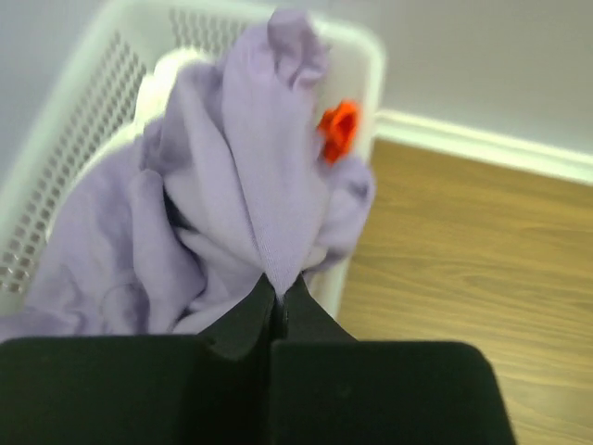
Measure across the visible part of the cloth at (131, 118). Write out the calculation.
Physical span ≈ 19.5 cm
Opposite edges: (63, 195), (194, 48)
Span in pixels = √((194 − 63)² + (195 − 48)²) = 197 px
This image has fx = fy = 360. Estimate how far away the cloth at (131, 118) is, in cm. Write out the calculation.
Distance = focal length × physical span ÷ span in pixels = 360 × 19.5 ÷ 197 = 35.6 cm
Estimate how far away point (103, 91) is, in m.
0.334
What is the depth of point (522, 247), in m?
0.385
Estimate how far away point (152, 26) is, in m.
0.356
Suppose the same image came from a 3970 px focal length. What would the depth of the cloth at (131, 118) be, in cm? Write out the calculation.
Distance = focal length × physical span ÷ span in pixels = 3970 × 19.5 ÷ 197 = 393.0 cm
